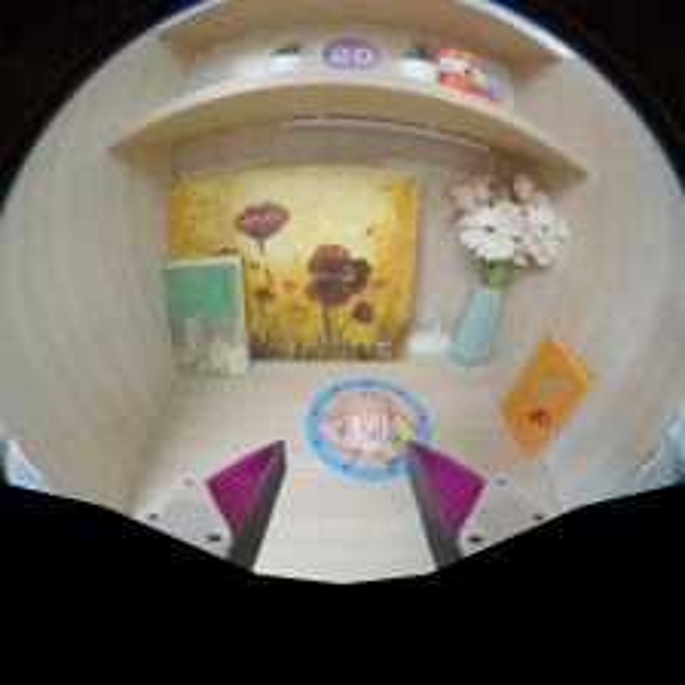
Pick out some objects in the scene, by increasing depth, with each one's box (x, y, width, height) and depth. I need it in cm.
orange book: [502, 333, 91, 123]; 33.9 cm
flower bouquet: [446, 174, 123, 193]; 34.8 cm
blue round coaster: [306, 379, 125, 101]; 39.8 cm
pink toy: [349, 391, 39, 62]; 41.9 cm
green book: [165, 254, 86, 122]; 46.5 cm
yellow flower painting: [171, 165, 248, 196]; 47.5 cm
blue vase: [450, 284, 52, 83]; 51.9 cm
white power strip: [407, 330, 43, 22]; 61.7 cm

